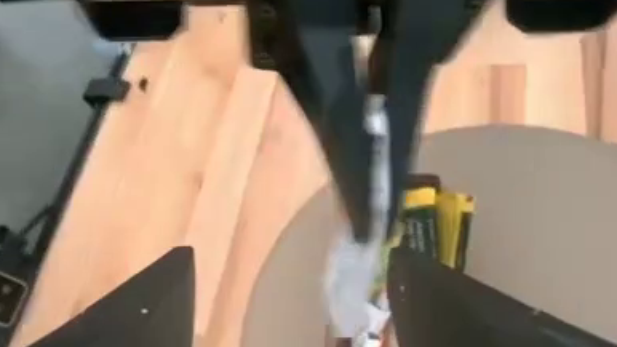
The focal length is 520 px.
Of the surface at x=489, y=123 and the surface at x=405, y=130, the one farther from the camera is the surface at x=489, y=123.
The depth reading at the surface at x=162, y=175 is 51.1 centimeters.
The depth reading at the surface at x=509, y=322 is 7.5 centimeters.
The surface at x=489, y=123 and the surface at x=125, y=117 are 37.3 centimeters apart.
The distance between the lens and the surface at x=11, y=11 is 216.5 centimeters.
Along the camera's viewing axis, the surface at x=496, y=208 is 42.0 centimeters out.
